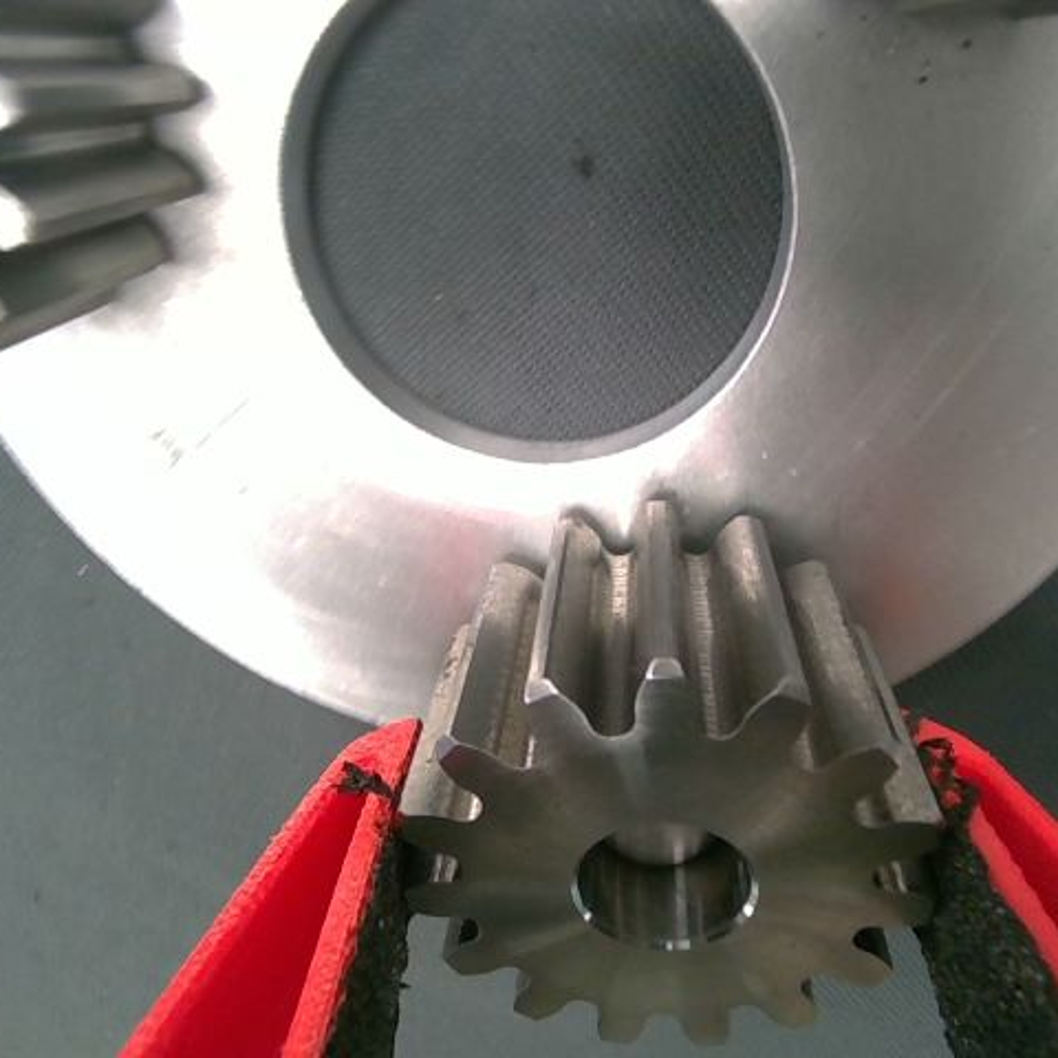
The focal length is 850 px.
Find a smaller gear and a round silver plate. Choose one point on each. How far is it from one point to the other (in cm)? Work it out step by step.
Smaller gear: at (666, 849), depth ~ 8.3 cm
Round silver plate: at (966, 333), depth ~ 8.9 cm
Gap in the image plane ~ 6.1 cm
Depth gap = 8.9 - 8.3 = 0.6 cm
Straight-line distance = sqrt(gap in the image plane**2 + depth gap**2) = sqrt(6.1**2 + 0.6**2) = 6.1 cm
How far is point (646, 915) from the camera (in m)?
0.08
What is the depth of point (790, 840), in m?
0.07
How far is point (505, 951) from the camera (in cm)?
8.1
